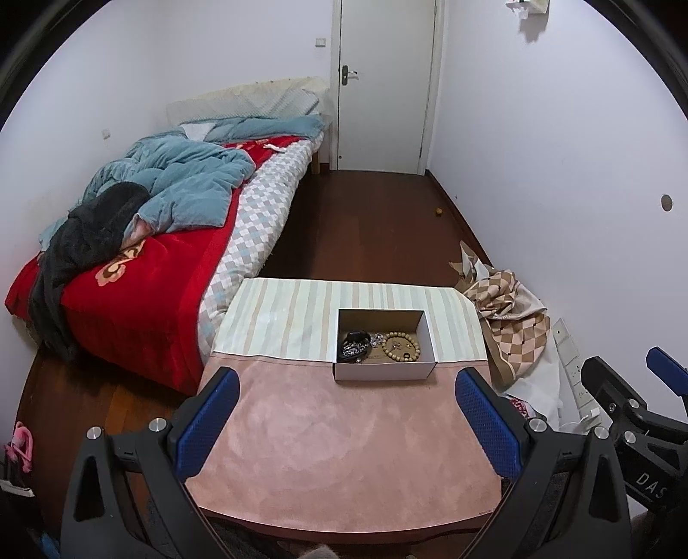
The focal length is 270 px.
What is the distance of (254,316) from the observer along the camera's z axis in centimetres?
56.0

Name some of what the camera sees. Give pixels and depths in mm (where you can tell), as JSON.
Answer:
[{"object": "silvery chain", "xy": [355, 345]}, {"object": "bed", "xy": [142, 267], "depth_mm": 578}, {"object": "striped cloth", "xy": [284, 318], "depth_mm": 559}, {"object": "small table", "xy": [344, 452], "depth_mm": 372}, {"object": "white cardboard box", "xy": [383, 371], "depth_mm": 435}, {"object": "wooden bead bracelet", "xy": [401, 346]}]

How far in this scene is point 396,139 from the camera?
2.081 meters

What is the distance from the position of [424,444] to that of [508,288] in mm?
723

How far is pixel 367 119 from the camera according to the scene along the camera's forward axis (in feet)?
6.374

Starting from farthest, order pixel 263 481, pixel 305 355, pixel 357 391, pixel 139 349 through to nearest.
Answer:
pixel 139 349, pixel 305 355, pixel 357 391, pixel 263 481

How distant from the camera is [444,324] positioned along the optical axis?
1.833 feet

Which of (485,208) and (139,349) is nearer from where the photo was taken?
(139,349)

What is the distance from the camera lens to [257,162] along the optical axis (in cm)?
113.7

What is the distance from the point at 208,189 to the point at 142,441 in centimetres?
88.5

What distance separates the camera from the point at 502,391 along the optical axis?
76.3cm

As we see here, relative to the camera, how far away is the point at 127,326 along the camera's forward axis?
1.662ft

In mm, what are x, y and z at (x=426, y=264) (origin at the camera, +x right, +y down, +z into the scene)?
(446, -149, 1403)

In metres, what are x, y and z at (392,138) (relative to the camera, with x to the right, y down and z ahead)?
(0.420, -1.387, 2.070)

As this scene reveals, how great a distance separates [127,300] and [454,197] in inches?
79.04

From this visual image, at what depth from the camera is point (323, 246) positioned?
1467 millimetres

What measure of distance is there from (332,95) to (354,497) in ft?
8.029

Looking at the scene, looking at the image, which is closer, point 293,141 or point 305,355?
point 305,355
